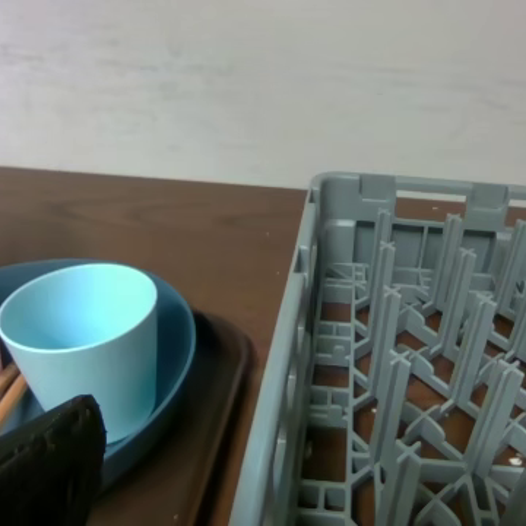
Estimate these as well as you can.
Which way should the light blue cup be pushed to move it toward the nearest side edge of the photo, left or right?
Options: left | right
left
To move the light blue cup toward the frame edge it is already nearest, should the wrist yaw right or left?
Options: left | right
right
